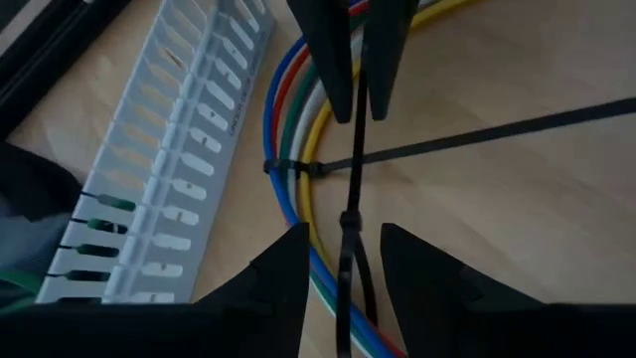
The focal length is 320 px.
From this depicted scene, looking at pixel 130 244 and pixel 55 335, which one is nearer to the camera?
pixel 55 335

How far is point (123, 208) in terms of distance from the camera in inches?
7.48

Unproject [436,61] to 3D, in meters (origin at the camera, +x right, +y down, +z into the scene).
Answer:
(0.061, -0.063, 0.169)

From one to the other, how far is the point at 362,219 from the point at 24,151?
28.3 centimetres

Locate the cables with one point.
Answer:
(289,130)

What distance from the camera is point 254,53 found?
0.681 feet

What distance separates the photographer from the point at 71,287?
166 mm

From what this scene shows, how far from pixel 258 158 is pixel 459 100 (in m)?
0.113

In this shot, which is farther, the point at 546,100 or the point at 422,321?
the point at 546,100

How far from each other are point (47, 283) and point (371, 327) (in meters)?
0.157

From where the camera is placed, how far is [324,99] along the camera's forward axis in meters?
0.188

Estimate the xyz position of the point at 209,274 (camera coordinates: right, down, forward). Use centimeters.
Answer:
(-6.2, 5.2, 17.9)

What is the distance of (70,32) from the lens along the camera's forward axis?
29.4 centimetres

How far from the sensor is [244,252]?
175mm

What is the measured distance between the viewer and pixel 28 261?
0.569 ft

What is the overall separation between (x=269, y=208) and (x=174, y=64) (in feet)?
0.389

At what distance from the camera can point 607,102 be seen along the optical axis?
134 mm

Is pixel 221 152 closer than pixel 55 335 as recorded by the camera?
No
